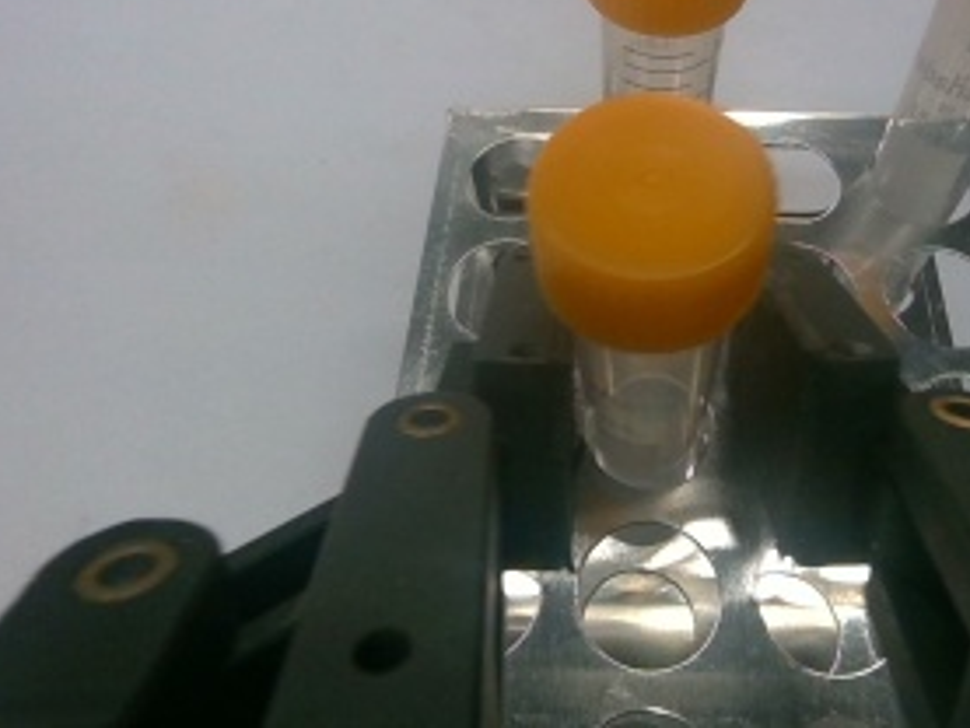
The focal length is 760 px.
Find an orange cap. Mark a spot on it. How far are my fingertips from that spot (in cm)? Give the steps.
Where the fingertips would meet: at (658, 352), depth ≈ 11.2 cm
Orange cap: at (653, 176), depth ≈ 5.5 cm
Ahead = object depth - fingertip depth = 5.5 - 11.2 = -5.7 cm
Right of the fingertips ≈ -0.5 cm
Down from the fingertips ≈ -1.6 cm
Straight-line distance = √(ahead² + right² + down²) = √((-5.7)² + (-0.5)² + (-1.6)²) = 5.9 cm
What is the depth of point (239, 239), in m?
0.218
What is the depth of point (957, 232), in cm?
13.1
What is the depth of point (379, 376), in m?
0.197
